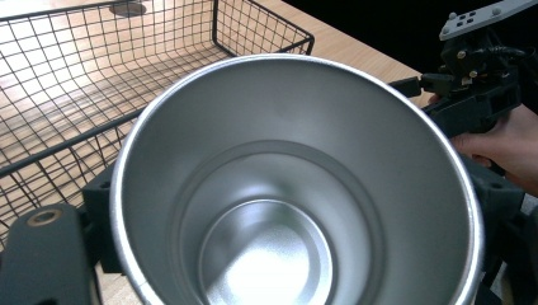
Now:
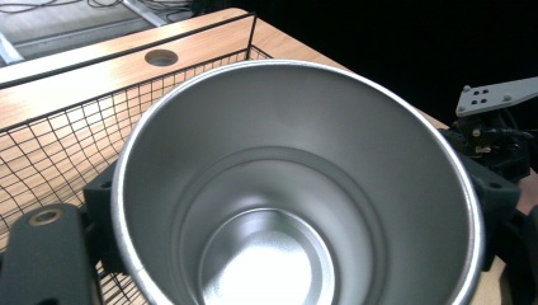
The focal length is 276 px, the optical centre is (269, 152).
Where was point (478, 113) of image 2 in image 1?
[464, 34]
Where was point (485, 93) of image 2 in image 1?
[472, 15]
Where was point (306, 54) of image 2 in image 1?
[287, 11]
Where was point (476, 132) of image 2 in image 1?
[461, 54]
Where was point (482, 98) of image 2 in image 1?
[469, 18]
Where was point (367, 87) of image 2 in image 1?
moved
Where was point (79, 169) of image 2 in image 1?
[21, 110]
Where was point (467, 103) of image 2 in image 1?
[452, 25]
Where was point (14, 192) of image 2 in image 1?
out of view
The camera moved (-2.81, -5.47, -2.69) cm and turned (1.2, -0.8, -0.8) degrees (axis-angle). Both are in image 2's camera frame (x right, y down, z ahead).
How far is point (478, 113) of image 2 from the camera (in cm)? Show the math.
Same point in image 1: (464, 34)
Lens distortion: small
Corrected for the turn = (464, 34) rotated by (-1.2, 0.8, 0.8) degrees = (470, 42)
Parallax in y = 42 − 113 = -71 px
Pixels from centre = 42 − 152 = -110 px
Depth = (focal length × move down − pixels from centre × move ahead) / parallax = (276 × (-5.47) − (-110) × (-2.69)) / (-71) = (-1509.72 − 295.9) / (-71) = -1805.62 / (-71) = 25.4 cm
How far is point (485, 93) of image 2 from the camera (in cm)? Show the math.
Same point in image 1: (472, 15)
Lens distortion: small
Corrected for the turn = (472, 15) rotated by (-1.2, 0.8, 0.8) degrees = (478, 24)
Parallax in y = 24 − 93 = -69 px
Pixels from centre = 24 − 152 = -128 px
Depth = (focal length × move down − pixels from centre × move ahead) / parallax = (276 × (-5.47) − (-128) × (-2.69)) / (-69) = (-1509.72 − 344.32) / (-69) = -1854.04 / (-69) = 26.9 cm
